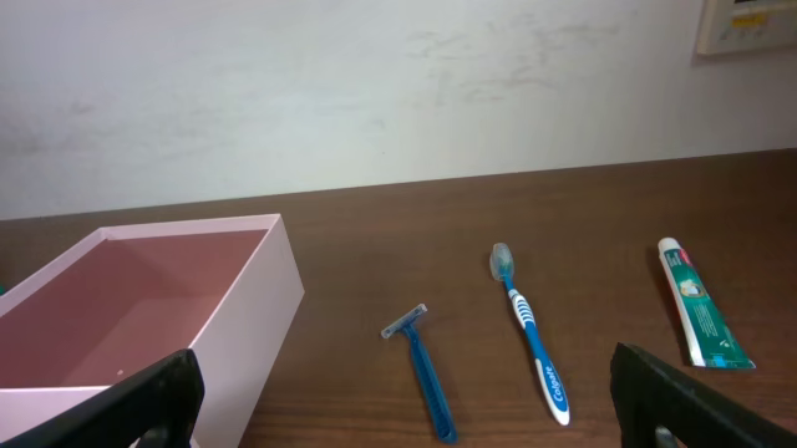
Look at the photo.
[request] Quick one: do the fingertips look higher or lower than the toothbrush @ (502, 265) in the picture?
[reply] Lower.
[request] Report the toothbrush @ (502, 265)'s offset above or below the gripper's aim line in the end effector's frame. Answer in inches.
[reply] Down by 5.0 inches.
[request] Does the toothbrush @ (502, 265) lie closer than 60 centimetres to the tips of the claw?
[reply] Yes.
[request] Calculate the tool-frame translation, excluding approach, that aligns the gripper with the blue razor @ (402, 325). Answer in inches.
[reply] Right by 0.2 inches, down by 6.0 inches.
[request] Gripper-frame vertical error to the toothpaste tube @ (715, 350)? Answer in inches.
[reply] Down by 4.8 inches.
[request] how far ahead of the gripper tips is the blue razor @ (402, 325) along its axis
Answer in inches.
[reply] 8.1 inches.
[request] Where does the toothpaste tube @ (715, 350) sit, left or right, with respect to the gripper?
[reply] Right.
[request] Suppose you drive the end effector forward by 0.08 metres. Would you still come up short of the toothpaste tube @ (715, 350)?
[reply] Yes.
